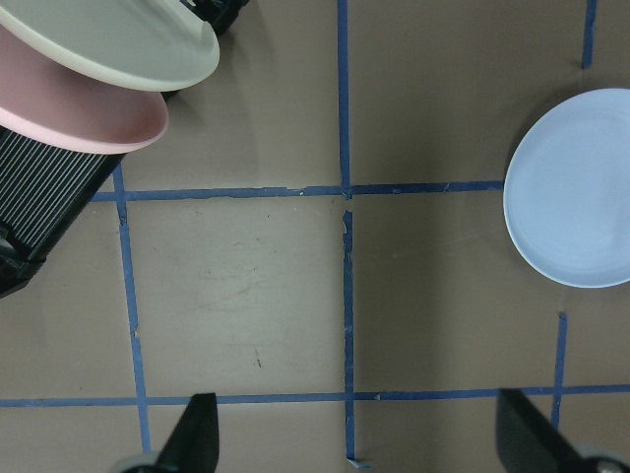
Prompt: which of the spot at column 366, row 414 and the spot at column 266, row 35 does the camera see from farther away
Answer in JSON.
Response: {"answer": "spot at column 366, row 414"}

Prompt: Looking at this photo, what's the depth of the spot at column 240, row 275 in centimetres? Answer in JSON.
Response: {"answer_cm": 50.2}

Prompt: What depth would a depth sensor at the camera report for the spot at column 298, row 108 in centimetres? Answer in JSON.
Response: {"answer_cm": 46.8}

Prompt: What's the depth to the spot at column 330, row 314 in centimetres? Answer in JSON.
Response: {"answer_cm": 51.1}

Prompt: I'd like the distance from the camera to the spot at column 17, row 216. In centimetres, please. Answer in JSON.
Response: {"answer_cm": 46.8}

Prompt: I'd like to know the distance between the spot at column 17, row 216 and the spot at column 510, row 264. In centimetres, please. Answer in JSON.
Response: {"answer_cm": 52.3}

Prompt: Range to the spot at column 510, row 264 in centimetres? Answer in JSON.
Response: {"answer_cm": 50.0}

